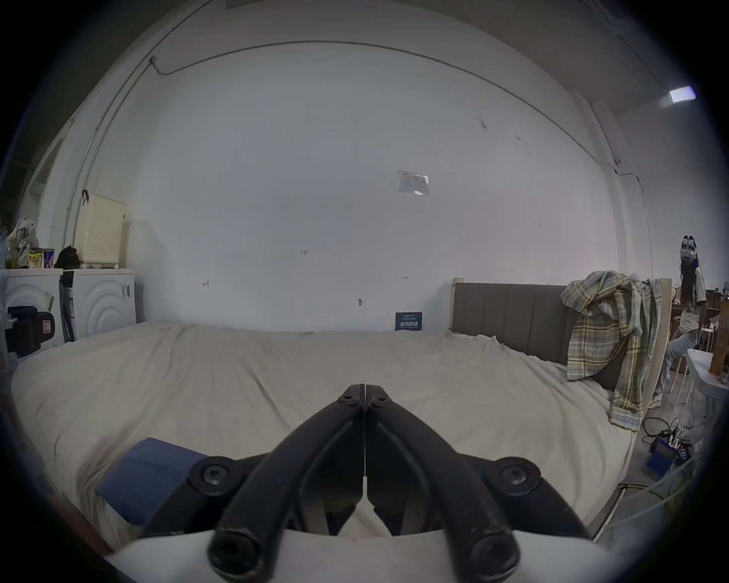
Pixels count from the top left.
camera to the grey headboard at (x=509, y=315) distance pls
Answer in a sentence.
Answer: The estimated depth of the grey headboard at (x=509, y=315) from the camera is 771 mm.
Give the depth of the point at (x=444, y=437) relative to the camera. Answer in a sentence.
Answer: The distance between the camera and the point at (x=444, y=437) comes out to 342 mm.
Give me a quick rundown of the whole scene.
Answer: A wide fisheye view looks over a bed with a wrinkled pale sheet towards a mostly bare white wall, with a closed black gripper in the foreground. White front-loading machines stand on the left, and a plaid garment hangs over the headboard on the right. Past the bed on the right there's a cluttered area with cables and a white table.
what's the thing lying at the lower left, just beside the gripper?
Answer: It's a flat blue item, possibly folded fabric or a small cushion, lying on the pale sheet.
Distance of the point at (x=523, y=228) from the lens? Answer in a sentence.
Answer: Seen from the camera, the point at (x=523, y=228) lies at a depth of 1462 mm.
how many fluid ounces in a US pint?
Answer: 16 US fluid ounces
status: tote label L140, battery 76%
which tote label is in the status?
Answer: L140
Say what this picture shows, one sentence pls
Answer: A black gripper is held in front of a bed covered with a rumpled pale sheet in a white-walled room.
